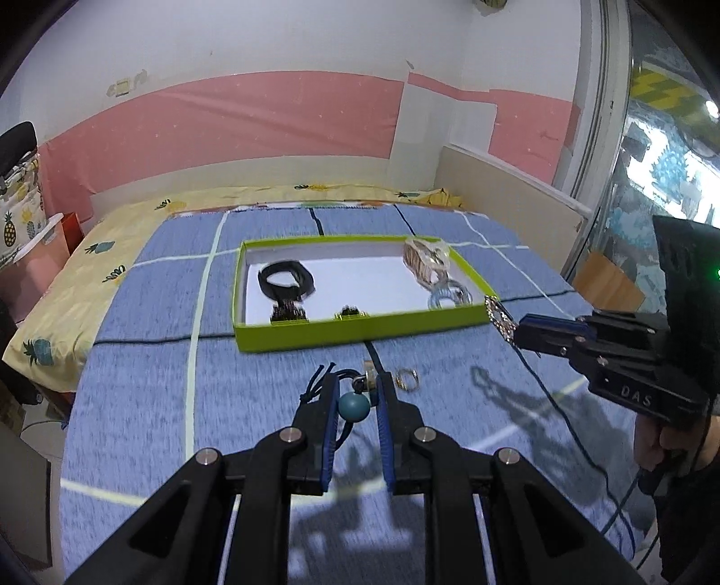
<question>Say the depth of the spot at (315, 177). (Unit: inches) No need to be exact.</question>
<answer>Its depth is about 53 inches.</answer>
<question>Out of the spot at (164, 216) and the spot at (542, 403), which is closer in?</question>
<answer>The spot at (542, 403) is the nearer one.</answer>
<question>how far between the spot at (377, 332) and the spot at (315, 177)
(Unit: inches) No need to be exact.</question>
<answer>I'd say 52 inches.</answer>
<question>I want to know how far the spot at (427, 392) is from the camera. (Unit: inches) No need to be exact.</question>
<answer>Roughly 9 inches.</answer>
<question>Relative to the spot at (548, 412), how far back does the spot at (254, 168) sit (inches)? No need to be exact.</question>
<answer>The gap is 39 inches.</answer>
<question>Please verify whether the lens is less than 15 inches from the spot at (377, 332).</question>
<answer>Yes</answer>
